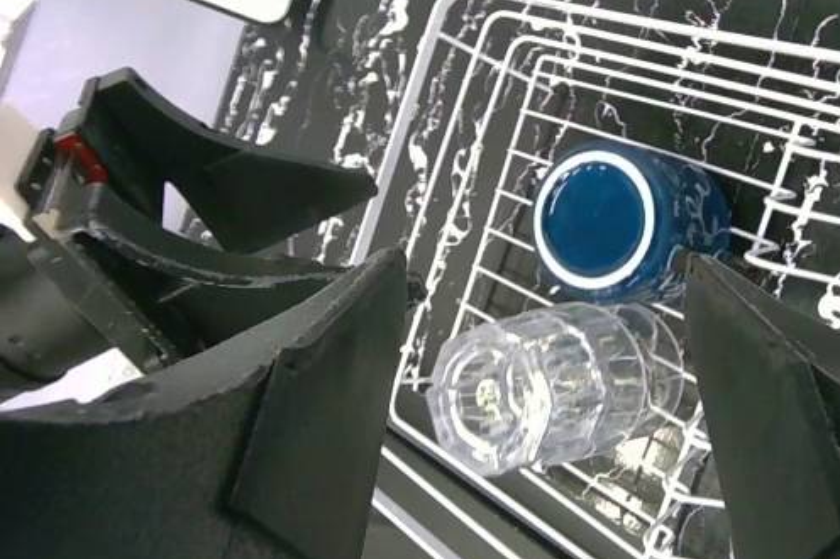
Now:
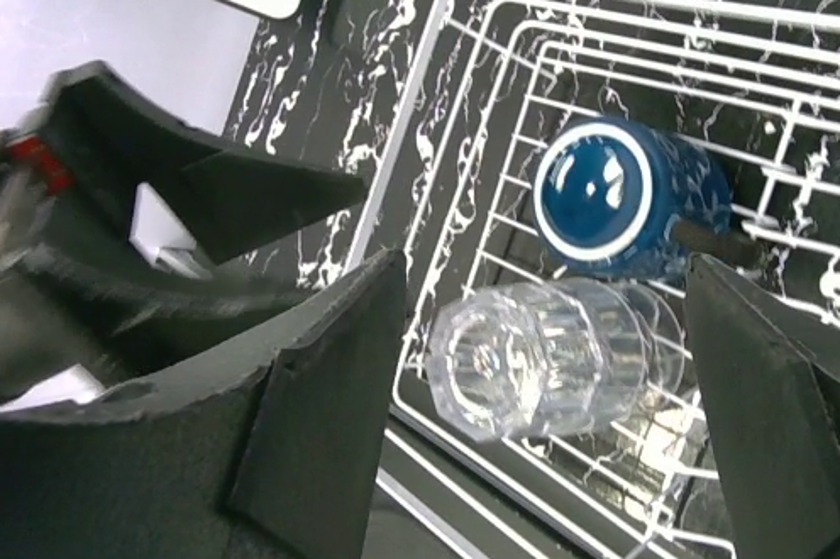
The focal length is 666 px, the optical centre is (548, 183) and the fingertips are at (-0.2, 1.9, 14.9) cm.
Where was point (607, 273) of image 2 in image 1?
[607, 301]
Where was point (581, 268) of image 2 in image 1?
[583, 296]
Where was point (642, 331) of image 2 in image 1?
[641, 353]
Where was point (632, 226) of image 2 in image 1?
[634, 256]
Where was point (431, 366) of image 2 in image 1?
[431, 396]
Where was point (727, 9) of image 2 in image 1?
[724, 37]
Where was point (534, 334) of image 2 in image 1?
[536, 367]
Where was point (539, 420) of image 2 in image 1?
[542, 455]
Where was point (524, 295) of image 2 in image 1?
[526, 329]
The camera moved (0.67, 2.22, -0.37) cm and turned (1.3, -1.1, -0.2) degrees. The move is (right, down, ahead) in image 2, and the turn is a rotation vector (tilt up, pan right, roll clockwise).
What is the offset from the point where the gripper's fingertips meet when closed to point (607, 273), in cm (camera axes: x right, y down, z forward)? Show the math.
Same point in image 1: (607, 301)
Lens distortion: small
Without the rotation = (607, 301) rotated by (-1.3, 1.1, 0.2) degrees = (620, 317)
Shift in y = 317 - 273 = 44 px
Pixels from centre = 317 - 183 = 134 px
Depth = (focal length * move down - pixels from centre * move ahead) / shift = (666 * 2.22 - 134 * (-0.37)) / 44 = (1478.52 - (-49.58)) / 44 = 1528.1 / 44 = 34.7 cm
Right of the camera = (x - centre x) * depth / focal length = (607 - 548) * 34.7 / 666 = 3.1 cm
Down from the camera = (y - centre y) * depth / focal length = (273 - 183) * 34.7 / 666 = 4.7 cm
From the fingertips = (right, down, depth) - fingertips = (3.1, 4.7, 34.7) - (-0.2, 1.9, 14.9) = (3.3, 2.8, 19.8) cm
Between the fingers? no
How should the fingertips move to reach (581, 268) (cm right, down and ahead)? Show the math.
Same point in image 1: (583, 296)
Lens distortion: small
Without the rotation = (583, 296) rotated by (-1.3, 1.1, 0.2) degrees = (596, 312)
Shift in y = 312 - 268 = 44 px
Pixels from centre = 312 - 183 = 129 px
Depth = (focal length * move down - pixels from centre * move ahead) / shift = (666 * 2.22 - 129 * (-0.37)) / 44 = (1478.52 - (-47.73)) / 44 = 1526.25 / 44 = 34.7 cm
Right of the camera = (x - centre x) * depth / focal length = (581 - 548) * 34.7 / 666 = 1.7 cm
Down from the camera = (y - centre y) * depth / focal length = (268 - 183) * 34.7 / 666 = 4.4 cm
From the fingertips = (right, down, depth) - fingertips = (1.7, 4.4, 34.7) - (-0.2, 1.9, 14.9) = (1.9, 2.5, 19.8) cm
Between the fingers? no
